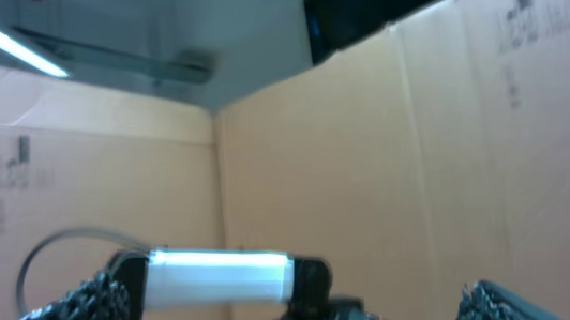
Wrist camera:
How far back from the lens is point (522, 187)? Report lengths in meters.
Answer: Roughly 0.547 meters.
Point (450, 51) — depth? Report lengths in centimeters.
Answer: It's about 62.1 centimeters away.
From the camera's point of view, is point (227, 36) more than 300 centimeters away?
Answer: No
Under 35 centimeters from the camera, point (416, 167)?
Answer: No
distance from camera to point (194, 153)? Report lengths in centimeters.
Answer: About 97.5 centimeters.
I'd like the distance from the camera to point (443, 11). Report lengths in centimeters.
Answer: Looks like 62.9 centimeters.
